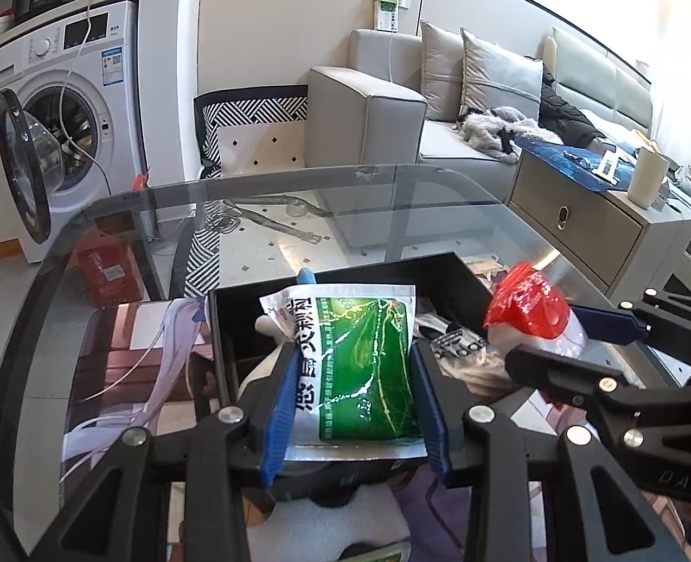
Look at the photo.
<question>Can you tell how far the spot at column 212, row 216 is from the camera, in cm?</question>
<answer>41.9 cm</answer>
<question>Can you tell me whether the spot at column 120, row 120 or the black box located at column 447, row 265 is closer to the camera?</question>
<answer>the black box located at column 447, row 265</answer>
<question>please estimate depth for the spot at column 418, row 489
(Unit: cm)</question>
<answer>17.5 cm</answer>
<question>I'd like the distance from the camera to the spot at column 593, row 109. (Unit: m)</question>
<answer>1.576 m</answer>
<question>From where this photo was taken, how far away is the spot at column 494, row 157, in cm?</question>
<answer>99.8 cm</answer>
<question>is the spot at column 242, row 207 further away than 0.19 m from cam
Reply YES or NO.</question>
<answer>YES</answer>
